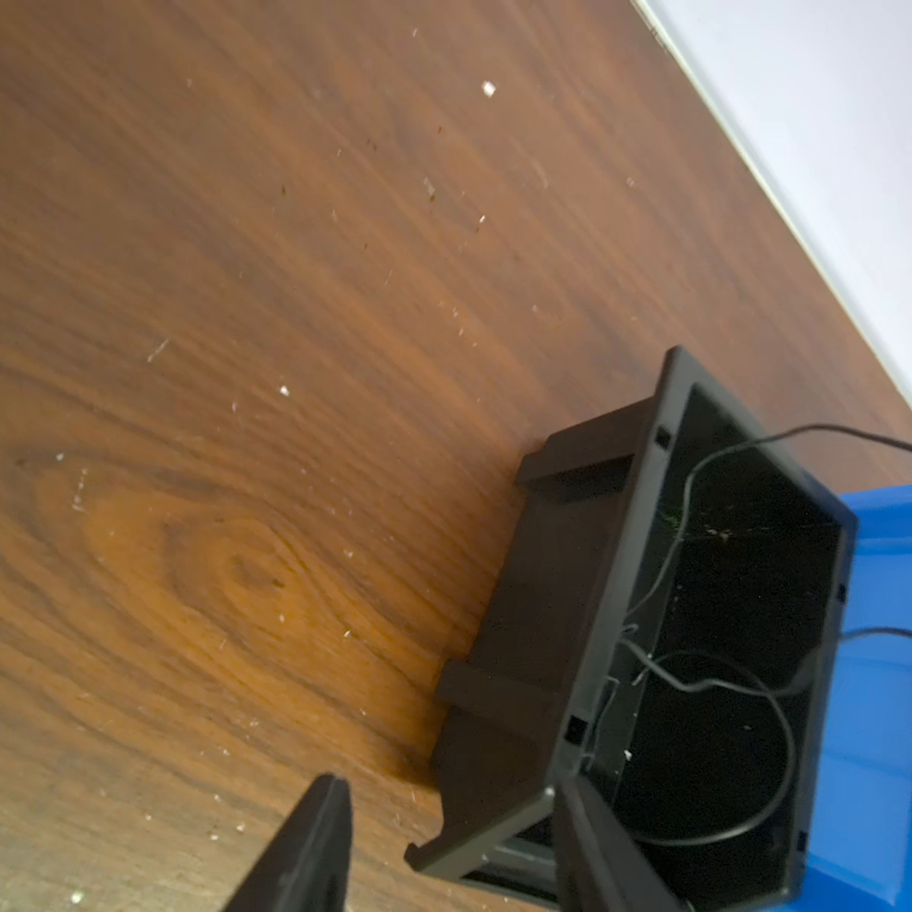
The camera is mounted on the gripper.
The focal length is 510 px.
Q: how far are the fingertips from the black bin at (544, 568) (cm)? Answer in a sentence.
The distance separating the black bin at (544, 568) from the fingertips is 10.8 cm.
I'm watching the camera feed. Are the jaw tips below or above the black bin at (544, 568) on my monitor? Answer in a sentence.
In the photo, the jaw tips are below the black bin at (544, 568).
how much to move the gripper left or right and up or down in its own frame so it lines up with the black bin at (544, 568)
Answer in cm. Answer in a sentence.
To center the black bin at (544, 568) on the tool axis, the gripper moves 3.8 cm to the right and 2.2 cm down.
